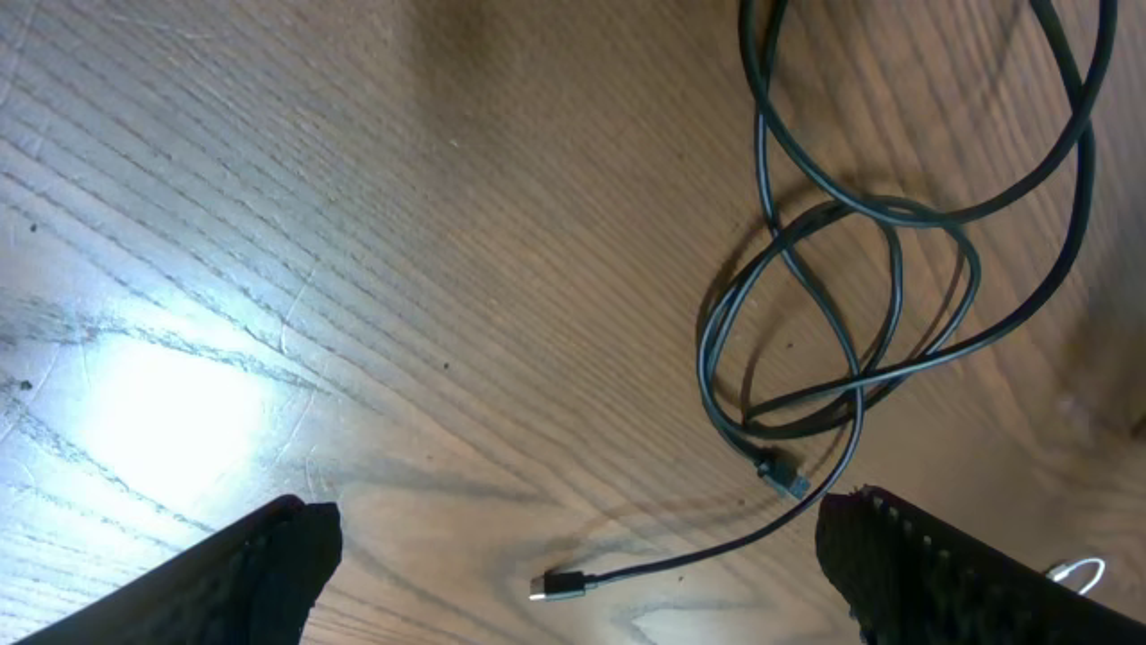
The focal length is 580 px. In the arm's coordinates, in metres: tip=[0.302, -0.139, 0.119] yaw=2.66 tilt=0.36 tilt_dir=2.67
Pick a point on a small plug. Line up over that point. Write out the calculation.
Small plug: at (555, 584)
Spot straight below the gripper: (445, 265)
Offset right in the image: about 0.038 m
Offset up in the image: about -0.170 m
Image right, in the arm's axes = (cos(yaw), sin(yaw)) = (cos(2.66), sin(2.66)) = (-0.886, 0.463)
Image up, in the arm's axes = (-sin(yaw), cos(yaw)) = (-0.463, -0.886)
Move = offset right * image right + offset up * image up = 0.038 * (-0.886, 0.463) + (-0.170) * (-0.463, -0.886) = (0.045, 0.168) m
New position = tip + move = (0.302, -0.139) + (0.045, 0.168) = (0.347, 0.029) m
Length of the move = sqrt(0.045^2 + 0.168^2) = 0.174 m
Lined up before the move (within 0.02 m)? 0.174 >= 0.02, so no
